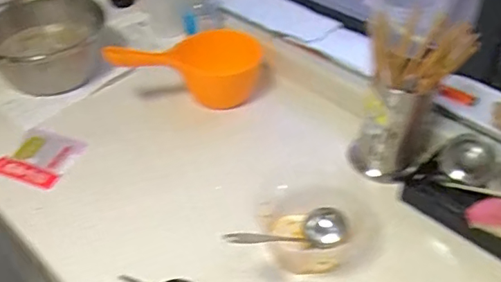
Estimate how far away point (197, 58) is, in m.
0.889
